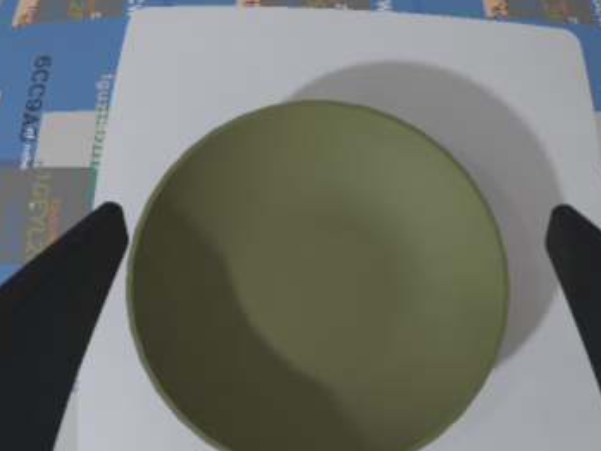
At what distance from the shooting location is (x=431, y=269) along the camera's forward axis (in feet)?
0.831

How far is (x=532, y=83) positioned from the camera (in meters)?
0.283

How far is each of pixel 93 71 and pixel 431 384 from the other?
25.3cm

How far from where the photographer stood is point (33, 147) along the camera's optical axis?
0.279m

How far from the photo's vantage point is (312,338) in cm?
25.2

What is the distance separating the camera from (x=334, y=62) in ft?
0.942

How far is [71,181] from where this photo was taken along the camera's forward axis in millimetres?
275

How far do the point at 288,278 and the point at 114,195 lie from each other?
0.104 m

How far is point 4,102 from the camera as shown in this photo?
0.938ft

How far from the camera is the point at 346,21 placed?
29.3 cm

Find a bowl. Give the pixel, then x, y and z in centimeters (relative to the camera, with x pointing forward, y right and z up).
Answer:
[317, 290], at (25.7, 0.8, -3.2)

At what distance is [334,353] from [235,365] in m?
0.048

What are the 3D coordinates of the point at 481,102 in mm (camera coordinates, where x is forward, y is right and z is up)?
(281, 103, 69)

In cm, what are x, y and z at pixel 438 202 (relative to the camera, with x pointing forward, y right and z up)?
(25.0, 6.7, 1.1)
